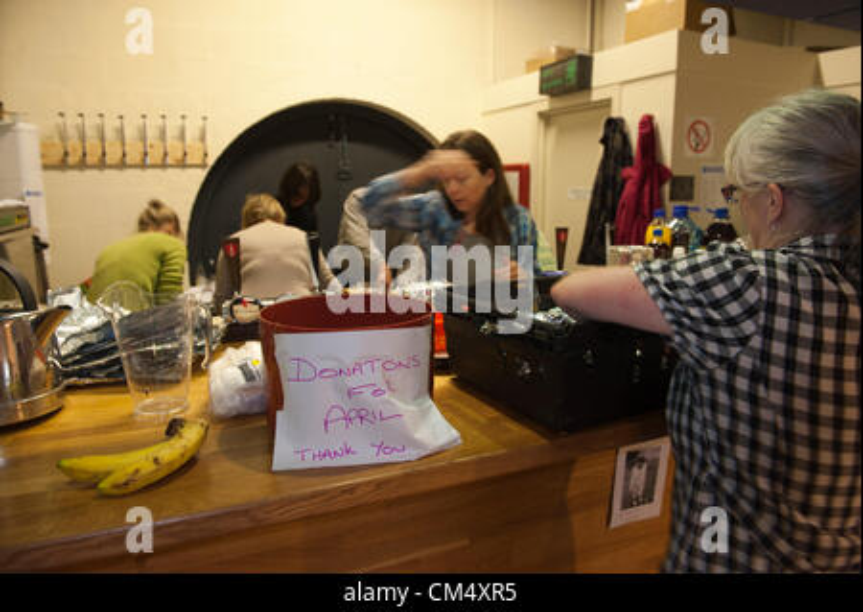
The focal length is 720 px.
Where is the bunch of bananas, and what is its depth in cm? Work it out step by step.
Position in the image: (139, 461)
Edge pixels: (75, 480), (206, 434)
Span in pixels = √((206 - 75)² + (480 - 434)²) = 139 px
Real span ≈ 19.0 cm
Distance from the camera = focal length · real span / span in pixels = 720 · 19.0 / 139 = 98.4 cm
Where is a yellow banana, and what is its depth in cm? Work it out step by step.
Position in the image: (133, 457)
Edge pixels: (66, 474), (206, 430)
Span in pixels = √((206 - 66)² + (474 - 430)²) = 147 px
Real span ≈ 20.1 cm
Distance from the camera = focal length · real span / span in pixels = 720 · 20.1 / 147 = 98.4 cm
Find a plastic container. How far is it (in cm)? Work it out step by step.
Position in the image: (334, 323)
Edge pixels: (263, 348), (430, 306)
Span in pixels = √((430 - 263)² + (348 - 306)²) = 172 px
Real span ≈ 28.9 cm
Distance from the camera = focal length · real span / span in pixels = 720 · 28.9 / 172 = 121.0 cm
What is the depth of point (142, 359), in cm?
120.7
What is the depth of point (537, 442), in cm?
111.2
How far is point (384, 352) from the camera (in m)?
1.012
